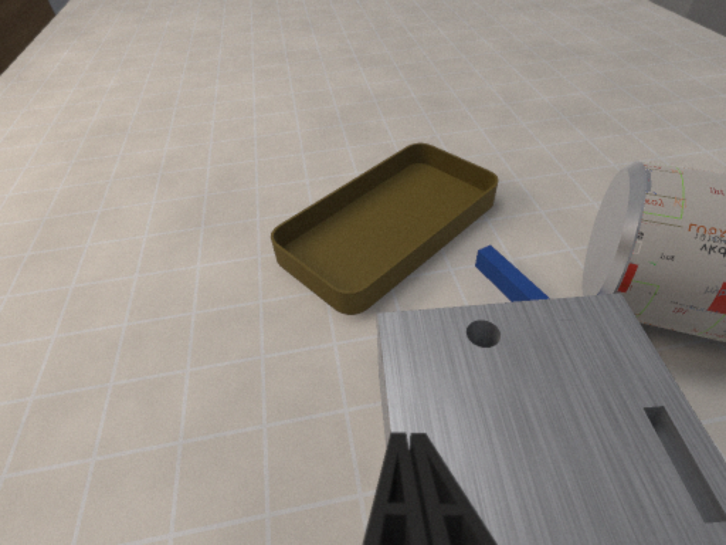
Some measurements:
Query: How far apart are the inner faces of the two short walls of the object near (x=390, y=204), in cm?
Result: 13.8 centimetres.
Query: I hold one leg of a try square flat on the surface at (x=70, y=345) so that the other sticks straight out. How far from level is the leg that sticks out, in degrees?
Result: 90°.
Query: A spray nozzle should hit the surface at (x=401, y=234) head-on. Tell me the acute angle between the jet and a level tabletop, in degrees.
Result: 90°.
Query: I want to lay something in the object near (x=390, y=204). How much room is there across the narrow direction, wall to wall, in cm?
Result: 7.0 centimetres.
